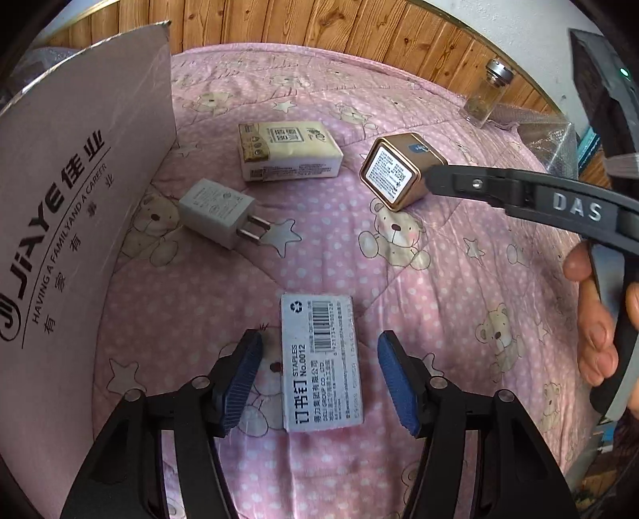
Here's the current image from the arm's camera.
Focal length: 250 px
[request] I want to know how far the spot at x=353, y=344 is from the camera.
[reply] 11.6 centimeters
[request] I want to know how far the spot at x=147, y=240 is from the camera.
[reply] 13.0 centimeters
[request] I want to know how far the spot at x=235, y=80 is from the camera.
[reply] 25.5 centimeters
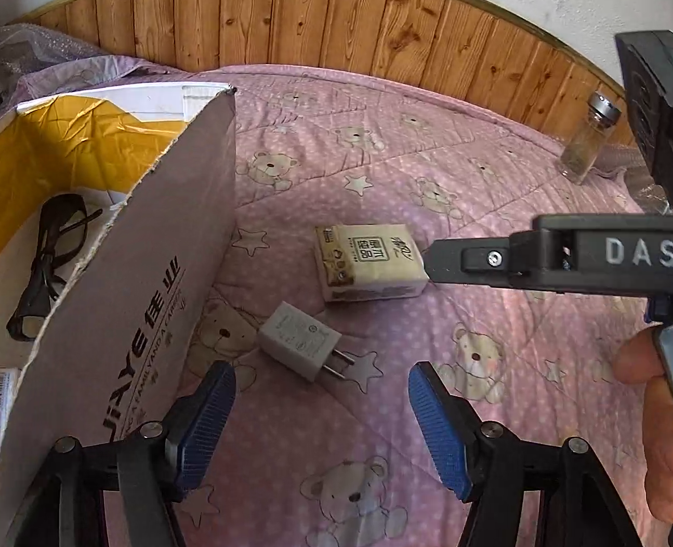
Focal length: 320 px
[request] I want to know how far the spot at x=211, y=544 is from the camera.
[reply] 11.3 centimeters
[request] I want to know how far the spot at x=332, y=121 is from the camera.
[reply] 38.4 centimeters
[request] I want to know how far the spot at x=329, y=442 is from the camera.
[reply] 16.3 centimeters
